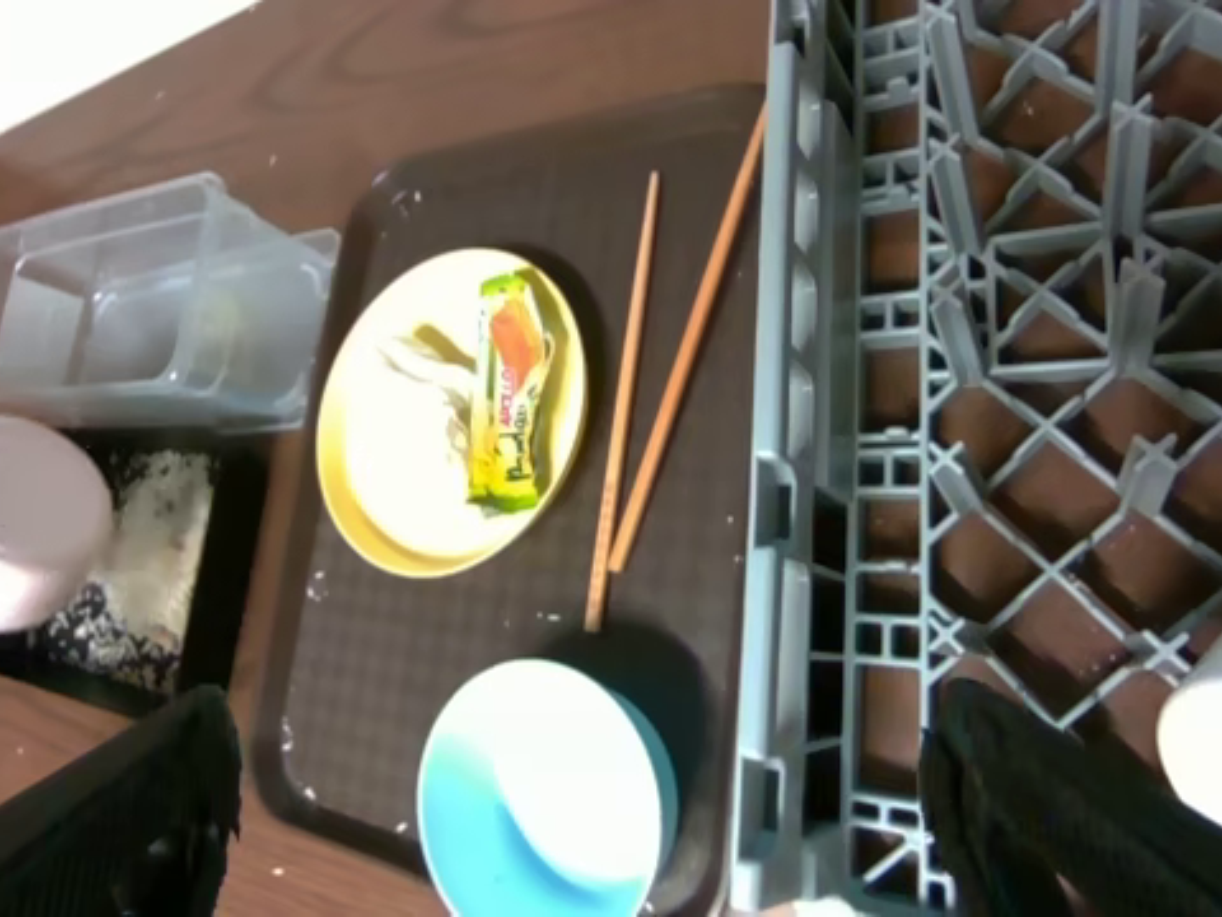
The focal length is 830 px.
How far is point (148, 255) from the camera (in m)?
0.602
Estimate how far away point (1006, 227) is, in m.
0.331
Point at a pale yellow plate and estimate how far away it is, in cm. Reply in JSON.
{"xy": [408, 520], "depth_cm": 46.7}
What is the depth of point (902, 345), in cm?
34.4
